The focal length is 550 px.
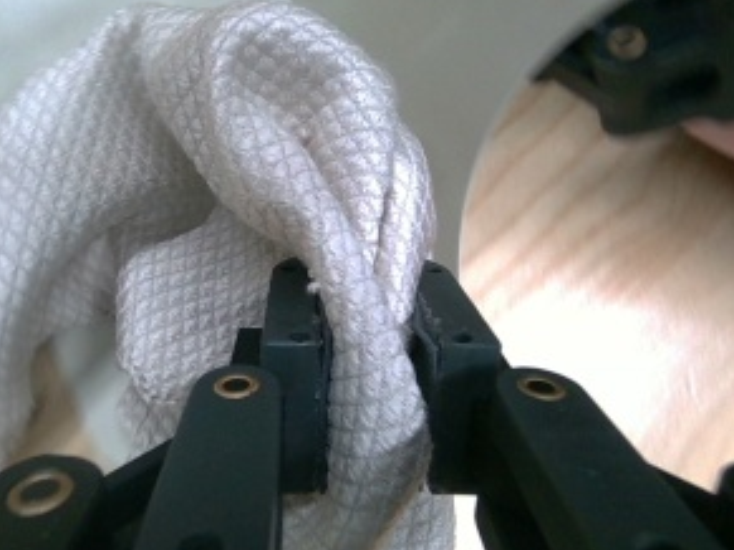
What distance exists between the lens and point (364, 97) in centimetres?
9.5

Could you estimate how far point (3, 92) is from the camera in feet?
0.387

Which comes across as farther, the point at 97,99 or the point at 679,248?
the point at 679,248

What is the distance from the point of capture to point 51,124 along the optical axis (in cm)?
9.0

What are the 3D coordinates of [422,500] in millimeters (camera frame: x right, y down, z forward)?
(8, 34, 83)

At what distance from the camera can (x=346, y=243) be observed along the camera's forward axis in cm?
8.6

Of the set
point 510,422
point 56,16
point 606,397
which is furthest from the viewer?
point 606,397

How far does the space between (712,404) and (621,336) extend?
2.8 cm

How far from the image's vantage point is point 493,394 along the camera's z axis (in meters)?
0.076

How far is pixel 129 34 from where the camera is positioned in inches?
4.01

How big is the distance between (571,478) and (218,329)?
0.228 feet

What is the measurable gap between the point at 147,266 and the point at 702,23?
0.104 m

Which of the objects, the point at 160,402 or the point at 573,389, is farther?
the point at 160,402

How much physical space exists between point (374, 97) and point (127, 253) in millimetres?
58

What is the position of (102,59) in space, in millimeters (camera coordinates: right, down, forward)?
(-50, -41, 97)

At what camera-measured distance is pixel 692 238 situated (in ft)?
0.520

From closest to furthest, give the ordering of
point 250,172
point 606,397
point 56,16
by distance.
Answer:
point 250,172 < point 56,16 < point 606,397

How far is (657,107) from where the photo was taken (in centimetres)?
9.9

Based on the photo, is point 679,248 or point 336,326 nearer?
point 336,326

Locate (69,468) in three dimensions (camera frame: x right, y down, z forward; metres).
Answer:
(-0.033, 0.021, 0.057)

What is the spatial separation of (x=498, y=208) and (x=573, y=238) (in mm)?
22

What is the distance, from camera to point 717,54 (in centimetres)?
9.1

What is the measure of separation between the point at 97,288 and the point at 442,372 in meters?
0.070
